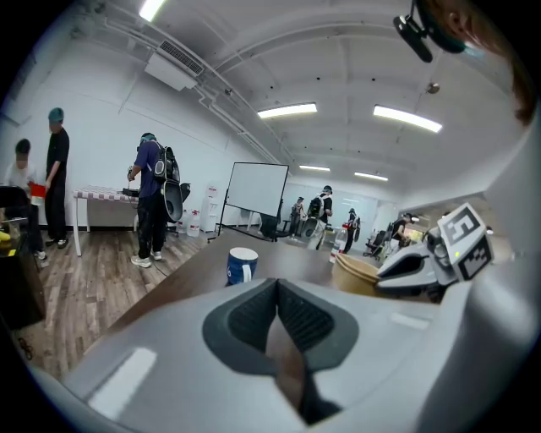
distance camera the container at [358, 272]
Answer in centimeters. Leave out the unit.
18.7
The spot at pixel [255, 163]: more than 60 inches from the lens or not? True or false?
True.
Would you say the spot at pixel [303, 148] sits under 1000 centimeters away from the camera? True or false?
True.
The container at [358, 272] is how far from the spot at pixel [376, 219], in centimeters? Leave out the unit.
640.4
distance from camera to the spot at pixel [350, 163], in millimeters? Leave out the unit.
5317
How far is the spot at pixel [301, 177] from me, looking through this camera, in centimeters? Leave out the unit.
609.7
